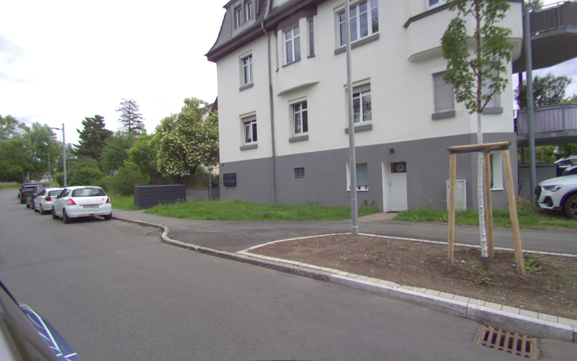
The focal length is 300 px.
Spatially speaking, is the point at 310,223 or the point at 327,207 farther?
the point at 327,207

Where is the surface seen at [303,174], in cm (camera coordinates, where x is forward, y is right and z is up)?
(1411, 94, 25)

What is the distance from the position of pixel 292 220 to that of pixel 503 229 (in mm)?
5576

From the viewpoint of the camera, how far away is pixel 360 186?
12.2 metres

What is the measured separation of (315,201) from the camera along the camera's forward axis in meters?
13.6

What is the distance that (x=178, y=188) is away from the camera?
1834 cm

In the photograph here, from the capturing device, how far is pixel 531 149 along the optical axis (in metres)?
10.1

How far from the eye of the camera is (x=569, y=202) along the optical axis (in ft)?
25.2

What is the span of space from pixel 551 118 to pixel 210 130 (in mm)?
18058

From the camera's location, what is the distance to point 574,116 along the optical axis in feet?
31.9

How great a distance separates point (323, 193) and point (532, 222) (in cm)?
733

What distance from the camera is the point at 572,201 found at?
763cm

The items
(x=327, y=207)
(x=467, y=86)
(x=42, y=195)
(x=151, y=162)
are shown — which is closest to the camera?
(x=467, y=86)

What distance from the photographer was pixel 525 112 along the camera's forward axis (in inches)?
410

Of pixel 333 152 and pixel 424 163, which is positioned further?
pixel 333 152

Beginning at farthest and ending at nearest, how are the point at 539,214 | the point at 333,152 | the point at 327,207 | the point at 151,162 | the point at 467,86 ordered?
the point at 151,162 > the point at 333,152 > the point at 327,207 > the point at 539,214 > the point at 467,86

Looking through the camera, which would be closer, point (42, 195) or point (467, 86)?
point (467, 86)

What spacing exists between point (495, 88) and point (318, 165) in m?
9.27

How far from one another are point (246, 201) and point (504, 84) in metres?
13.2

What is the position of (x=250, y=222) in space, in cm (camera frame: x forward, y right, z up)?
(967, -108, -136)

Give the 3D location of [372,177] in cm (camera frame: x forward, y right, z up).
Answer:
(1160, 344, 8)

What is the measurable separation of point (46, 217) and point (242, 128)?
1047 centimetres

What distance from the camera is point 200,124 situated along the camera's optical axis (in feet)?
78.3
